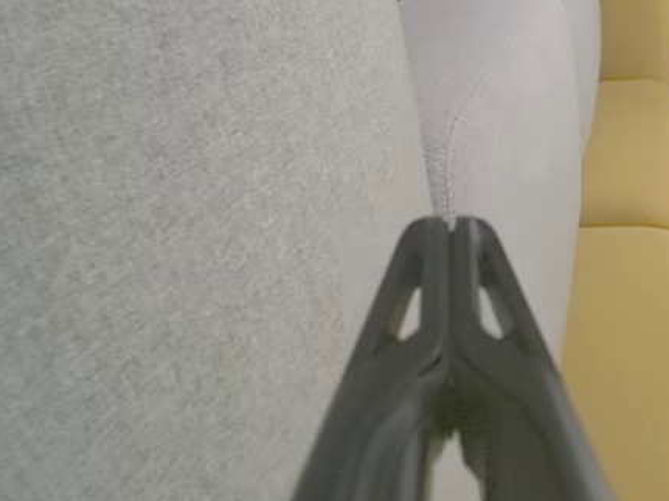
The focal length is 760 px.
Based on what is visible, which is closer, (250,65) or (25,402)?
(25,402)

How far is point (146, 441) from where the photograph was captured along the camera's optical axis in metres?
0.173

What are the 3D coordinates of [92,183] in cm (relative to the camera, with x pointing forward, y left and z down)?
(15.7, 4.7, -1.4)

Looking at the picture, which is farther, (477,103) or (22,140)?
(477,103)

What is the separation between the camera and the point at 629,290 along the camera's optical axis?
1.438 metres

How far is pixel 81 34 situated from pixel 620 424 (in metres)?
1.117

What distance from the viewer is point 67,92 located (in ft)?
0.498

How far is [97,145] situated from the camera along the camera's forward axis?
0.521ft

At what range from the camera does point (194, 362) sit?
18.7 cm

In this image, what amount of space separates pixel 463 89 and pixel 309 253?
19.60 inches

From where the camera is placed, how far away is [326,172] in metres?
0.256

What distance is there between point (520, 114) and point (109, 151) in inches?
28.26

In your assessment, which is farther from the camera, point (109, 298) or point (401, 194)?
point (401, 194)

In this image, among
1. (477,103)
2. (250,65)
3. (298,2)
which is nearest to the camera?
(250,65)

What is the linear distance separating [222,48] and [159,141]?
3.8cm

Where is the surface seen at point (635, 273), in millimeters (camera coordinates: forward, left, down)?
(1500, -614, 50)

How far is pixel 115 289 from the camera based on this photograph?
164 millimetres

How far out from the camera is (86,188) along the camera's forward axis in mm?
156

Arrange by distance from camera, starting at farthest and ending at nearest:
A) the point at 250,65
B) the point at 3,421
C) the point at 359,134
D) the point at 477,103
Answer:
the point at 477,103, the point at 359,134, the point at 250,65, the point at 3,421

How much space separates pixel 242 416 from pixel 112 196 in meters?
0.073

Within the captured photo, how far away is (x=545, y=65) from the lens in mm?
1061

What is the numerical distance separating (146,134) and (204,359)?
5.6 cm

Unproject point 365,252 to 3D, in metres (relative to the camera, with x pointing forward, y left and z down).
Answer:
(0.287, -0.012, 0.000)
